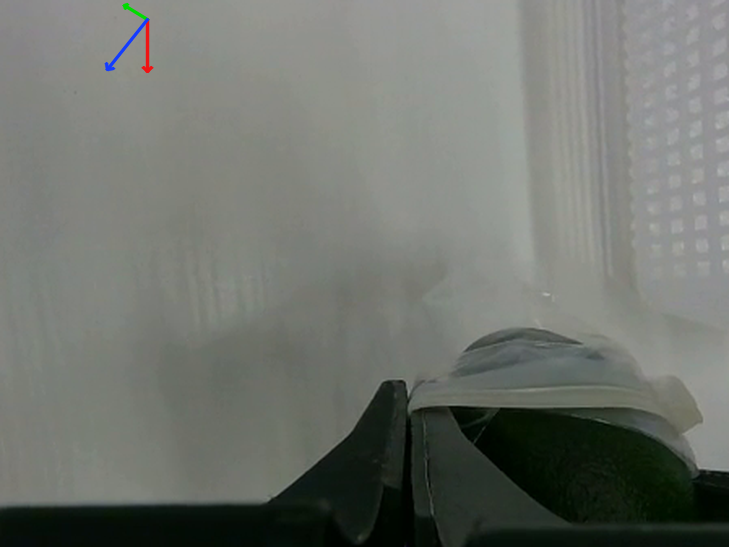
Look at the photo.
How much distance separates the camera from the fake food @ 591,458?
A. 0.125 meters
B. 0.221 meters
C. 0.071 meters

A

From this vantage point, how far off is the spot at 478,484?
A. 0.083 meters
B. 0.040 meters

A

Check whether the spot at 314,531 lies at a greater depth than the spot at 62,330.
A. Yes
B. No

B

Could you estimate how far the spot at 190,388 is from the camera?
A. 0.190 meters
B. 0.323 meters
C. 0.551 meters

A

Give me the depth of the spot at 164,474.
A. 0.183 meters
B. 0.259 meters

A

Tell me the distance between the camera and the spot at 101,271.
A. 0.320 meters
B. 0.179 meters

B

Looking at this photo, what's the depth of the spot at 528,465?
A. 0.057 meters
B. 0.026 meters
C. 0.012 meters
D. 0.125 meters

D

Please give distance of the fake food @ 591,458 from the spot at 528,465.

0.013 meters

